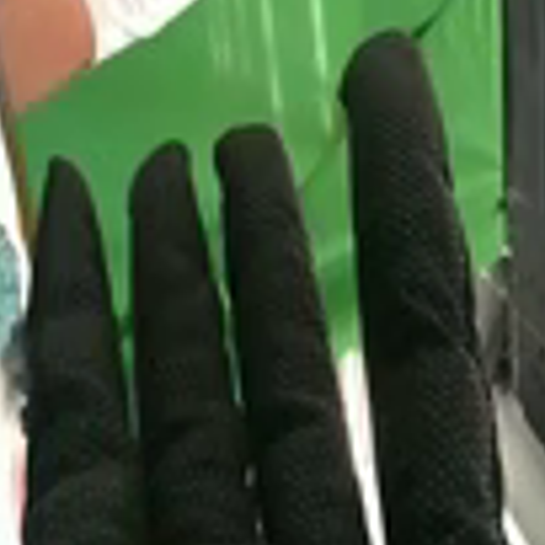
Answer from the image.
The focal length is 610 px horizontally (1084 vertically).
Am I right that the spot at (280, 93) is closer to the camera than the spot at (200, 472), or not? Nope
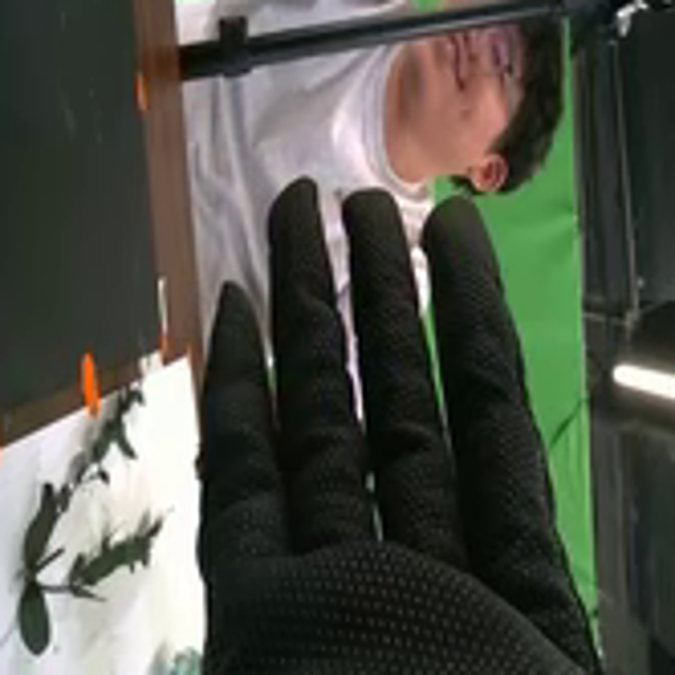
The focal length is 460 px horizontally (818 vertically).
Am I right that the spot at (514, 229) is closer to the camera than the leafy stem at (75, 571), or not? Nope
